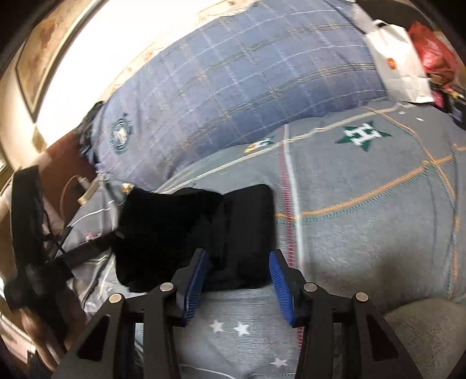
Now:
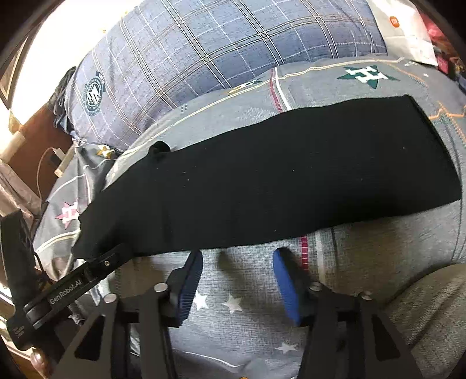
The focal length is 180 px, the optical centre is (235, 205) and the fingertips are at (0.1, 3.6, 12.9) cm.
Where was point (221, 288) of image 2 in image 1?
[233, 317]
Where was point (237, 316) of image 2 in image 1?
[243, 337]
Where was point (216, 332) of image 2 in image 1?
[226, 349]
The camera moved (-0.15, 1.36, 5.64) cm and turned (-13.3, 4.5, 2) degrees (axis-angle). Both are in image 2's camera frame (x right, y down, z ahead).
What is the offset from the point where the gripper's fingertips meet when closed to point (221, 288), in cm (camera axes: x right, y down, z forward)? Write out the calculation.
Match in image 1: (233, 317)
Lens distortion: too large to triangulate
Depth by eye ~ 13.0 cm
Right of the camera ~ -1.2 cm
Down from the camera ~ 6.5 cm
Offset = (right, down, depth) - fingertips = (-1.2, 6.5, 13.0) - (0.1, 3.6, 12.9) = (-1.3, 2.9, 0.1) cm
Between the fingers? no
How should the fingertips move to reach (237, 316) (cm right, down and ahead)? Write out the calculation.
Match in image 1: (243, 337)
Lens distortion: too large to triangulate
Depth by eye ~ 11.7 cm
Right of the camera ~ 0.1 cm
Down from the camera ~ 8.3 cm
Offset = (right, down, depth) - fingertips = (0.1, 8.3, 11.7) - (0.1, 3.6, 12.9) = (0.0, 4.7, -1.2) cm
Between the fingers? no
